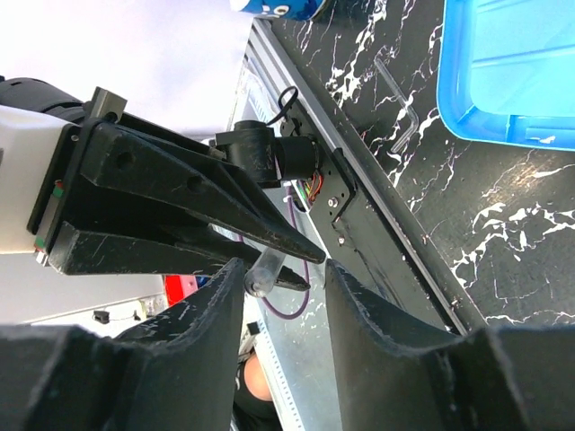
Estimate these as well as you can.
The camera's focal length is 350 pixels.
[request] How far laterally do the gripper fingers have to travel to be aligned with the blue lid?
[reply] Right 17.0 cm
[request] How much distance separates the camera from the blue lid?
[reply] ~27.1 cm
